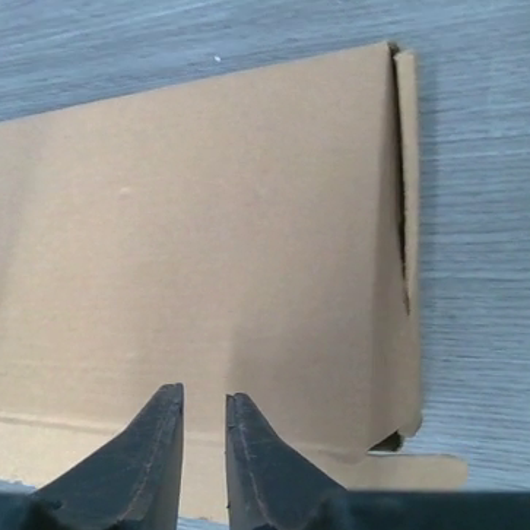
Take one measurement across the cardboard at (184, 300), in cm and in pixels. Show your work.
Actual size ≈ 15.7 cm
Endpoints: (158, 91), (212, 518)
Size in pixels = √((212 - 158)² + (518 - 91)²) = 430 px
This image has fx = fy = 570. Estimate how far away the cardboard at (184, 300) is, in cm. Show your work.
Depth = focal length × actual size / size in pixels = 570 × 15.7 / 430 = 20.8 cm
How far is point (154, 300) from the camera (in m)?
0.205
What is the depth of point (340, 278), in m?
0.171
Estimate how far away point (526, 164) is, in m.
0.205
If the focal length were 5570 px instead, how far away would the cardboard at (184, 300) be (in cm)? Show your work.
Depth = focal length × actual size / size in pixels = 5570 × 15.7 / 430 = 203.4 cm
